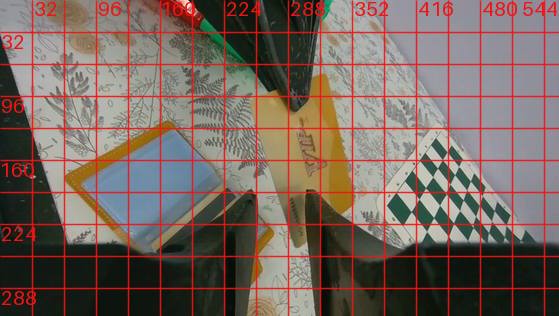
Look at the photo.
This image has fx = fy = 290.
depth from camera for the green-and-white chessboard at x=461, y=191 52.9 cm
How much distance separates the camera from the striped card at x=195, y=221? 24.8 cm
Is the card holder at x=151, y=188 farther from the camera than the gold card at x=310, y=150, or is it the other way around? the card holder
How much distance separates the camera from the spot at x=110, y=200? 22.4 cm
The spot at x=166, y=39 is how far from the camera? 33.8 cm
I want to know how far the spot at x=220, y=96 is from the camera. 33.9 cm
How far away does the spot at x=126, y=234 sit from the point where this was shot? 22.2 cm
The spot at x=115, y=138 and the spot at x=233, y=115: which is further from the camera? the spot at x=233, y=115
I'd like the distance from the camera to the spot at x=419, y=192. 45.7 cm
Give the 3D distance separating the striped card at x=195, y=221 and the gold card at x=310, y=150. 14.2 cm
